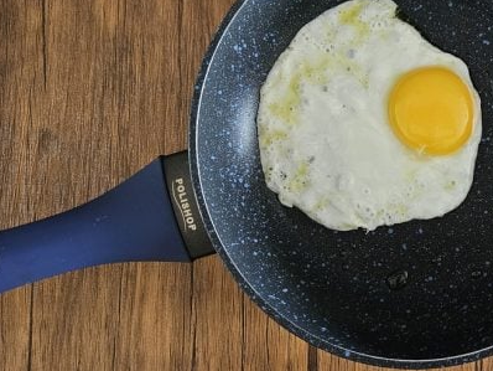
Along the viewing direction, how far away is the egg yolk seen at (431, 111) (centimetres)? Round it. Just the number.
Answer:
57
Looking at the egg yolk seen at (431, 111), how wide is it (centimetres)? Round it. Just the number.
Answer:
4
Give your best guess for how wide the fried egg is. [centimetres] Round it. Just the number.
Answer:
11
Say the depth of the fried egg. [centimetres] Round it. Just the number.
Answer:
58
